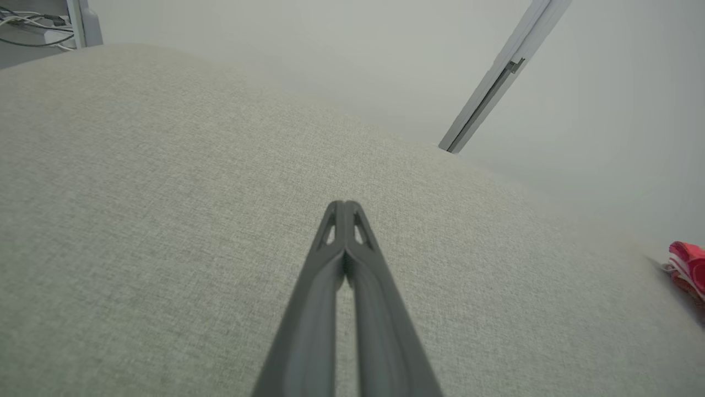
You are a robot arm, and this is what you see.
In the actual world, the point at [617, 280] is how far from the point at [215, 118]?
49.8 cm

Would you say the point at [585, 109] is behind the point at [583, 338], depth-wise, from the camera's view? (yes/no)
Yes

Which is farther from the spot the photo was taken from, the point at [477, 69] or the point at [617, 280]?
The point at [477, 69]

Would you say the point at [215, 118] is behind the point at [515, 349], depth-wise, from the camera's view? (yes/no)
Yes

